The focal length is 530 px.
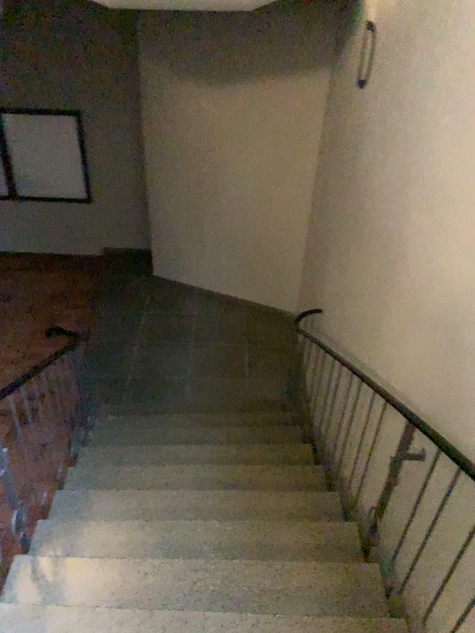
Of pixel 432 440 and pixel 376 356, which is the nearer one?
pixel 432 440

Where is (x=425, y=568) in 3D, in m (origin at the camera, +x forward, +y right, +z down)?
(2.08, 0.75, 1.03)

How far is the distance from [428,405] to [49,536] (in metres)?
1.86

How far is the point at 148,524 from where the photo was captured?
8.83ft

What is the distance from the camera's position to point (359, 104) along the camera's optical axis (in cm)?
346

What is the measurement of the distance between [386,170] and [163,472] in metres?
2.21

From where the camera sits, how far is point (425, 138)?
234cm

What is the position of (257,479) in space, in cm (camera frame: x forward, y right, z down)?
(320, 13, 103)

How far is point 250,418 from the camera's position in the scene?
448cm

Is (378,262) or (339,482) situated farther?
(339,482)

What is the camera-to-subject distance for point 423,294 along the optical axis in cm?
232

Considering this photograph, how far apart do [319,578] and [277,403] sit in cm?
268

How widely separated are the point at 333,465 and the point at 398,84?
234cm

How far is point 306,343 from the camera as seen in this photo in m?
4.53

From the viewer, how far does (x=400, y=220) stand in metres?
2.58

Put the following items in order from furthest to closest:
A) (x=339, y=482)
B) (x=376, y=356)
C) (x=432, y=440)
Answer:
(x=339, y=482) → (x=376, y=356) → (x=432, y=440)

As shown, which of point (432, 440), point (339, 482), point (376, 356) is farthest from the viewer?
point (339, 482)

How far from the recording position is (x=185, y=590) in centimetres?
221

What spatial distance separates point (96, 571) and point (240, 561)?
0.64 metres

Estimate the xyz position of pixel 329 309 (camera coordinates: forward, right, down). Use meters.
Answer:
(4.00, 0.70, 0.00)

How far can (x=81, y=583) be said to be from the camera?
2195 millimetres

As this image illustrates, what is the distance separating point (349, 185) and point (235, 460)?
78.9 inches
